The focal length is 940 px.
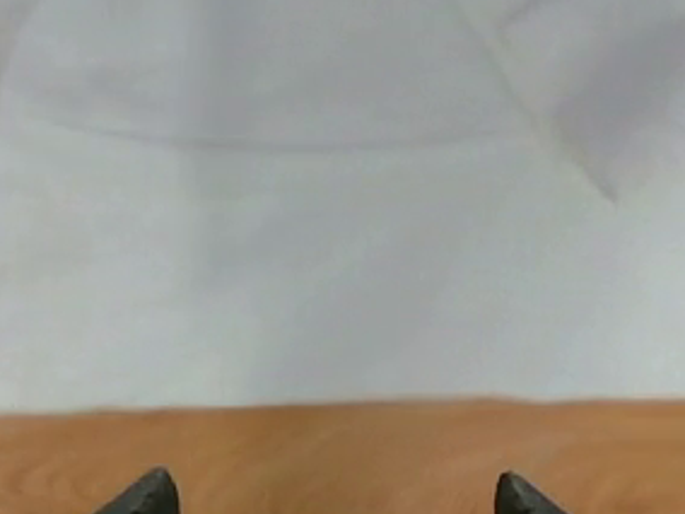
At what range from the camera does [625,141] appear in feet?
0.858

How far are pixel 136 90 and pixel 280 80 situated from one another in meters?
0.037

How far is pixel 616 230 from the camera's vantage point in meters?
0.269

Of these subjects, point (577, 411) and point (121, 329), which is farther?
point (577, 411)

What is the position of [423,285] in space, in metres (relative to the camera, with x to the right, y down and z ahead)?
(0.023, 0.009, 0.270)

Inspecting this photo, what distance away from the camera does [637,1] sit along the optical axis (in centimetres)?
25.0

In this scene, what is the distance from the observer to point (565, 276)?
27.2 centimetres

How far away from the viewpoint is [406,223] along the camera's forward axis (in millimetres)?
264

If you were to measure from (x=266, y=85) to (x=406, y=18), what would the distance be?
3.9 cm

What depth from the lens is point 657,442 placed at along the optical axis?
294mm

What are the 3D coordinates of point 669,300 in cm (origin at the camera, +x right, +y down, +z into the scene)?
(9.6, 1.3, 27.6)

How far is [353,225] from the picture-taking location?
0.861ft

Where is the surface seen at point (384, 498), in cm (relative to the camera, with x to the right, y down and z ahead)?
(1.3, 7.6, 29.1)

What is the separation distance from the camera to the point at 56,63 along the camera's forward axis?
0.242 m

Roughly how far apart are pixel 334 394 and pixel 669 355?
101 millimetres

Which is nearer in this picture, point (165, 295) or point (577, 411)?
point (165, 295)

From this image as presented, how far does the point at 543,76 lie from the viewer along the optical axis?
25.4 cm

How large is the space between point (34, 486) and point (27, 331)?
51 mm

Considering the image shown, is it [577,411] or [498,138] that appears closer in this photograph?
[498,138]

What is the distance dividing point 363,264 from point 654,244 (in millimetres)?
84

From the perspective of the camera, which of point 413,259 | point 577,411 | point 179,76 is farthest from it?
point 577,411

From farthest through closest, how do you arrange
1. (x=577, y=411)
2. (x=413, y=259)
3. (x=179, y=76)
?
(x=577, y=411) → (x=413, y=259) → (x=179, y=76)
